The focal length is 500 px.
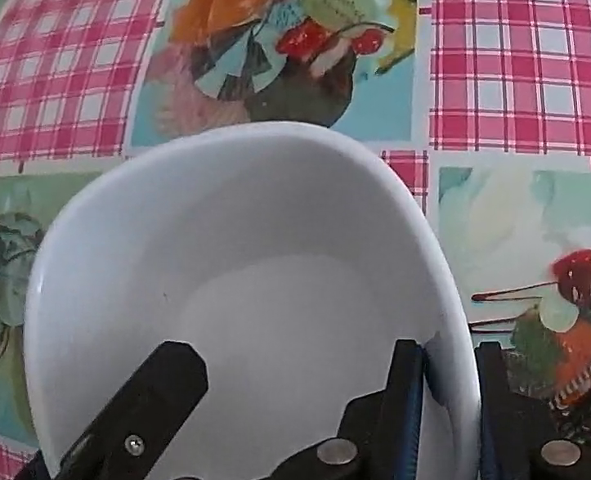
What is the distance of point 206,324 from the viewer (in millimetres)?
169

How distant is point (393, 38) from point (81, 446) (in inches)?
6.75

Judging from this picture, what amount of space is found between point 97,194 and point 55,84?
0.427 ft

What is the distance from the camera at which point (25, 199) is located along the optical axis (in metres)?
0.21

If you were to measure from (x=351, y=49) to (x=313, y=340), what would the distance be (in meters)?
0.11

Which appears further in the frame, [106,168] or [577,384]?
[106,168]

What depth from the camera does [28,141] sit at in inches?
8.45

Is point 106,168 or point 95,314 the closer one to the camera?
point 95,314

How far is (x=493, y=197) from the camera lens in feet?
0.52

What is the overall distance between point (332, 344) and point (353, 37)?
0.382 feet

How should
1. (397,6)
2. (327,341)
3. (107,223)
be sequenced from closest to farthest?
(107,223) < (327,341) < (397,6)

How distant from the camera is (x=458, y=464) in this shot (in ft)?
0.29

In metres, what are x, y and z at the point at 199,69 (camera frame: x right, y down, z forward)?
(-0.042, -0.068, 0.198)

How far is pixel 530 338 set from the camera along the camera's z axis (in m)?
0.15

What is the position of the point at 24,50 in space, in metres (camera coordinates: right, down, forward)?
(-0.154, -0.096, 0.231)

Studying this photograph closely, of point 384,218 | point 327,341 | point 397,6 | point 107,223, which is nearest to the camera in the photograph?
point 384,218

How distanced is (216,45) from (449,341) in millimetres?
159

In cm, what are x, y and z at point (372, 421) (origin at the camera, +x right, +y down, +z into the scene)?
(1.4, 3.5, 9.3)

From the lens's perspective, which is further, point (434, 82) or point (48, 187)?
point (48, 187)

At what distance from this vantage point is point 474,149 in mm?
164

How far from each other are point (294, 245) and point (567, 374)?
9.7 cm

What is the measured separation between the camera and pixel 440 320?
0.10 metres

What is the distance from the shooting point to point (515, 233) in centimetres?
15.5
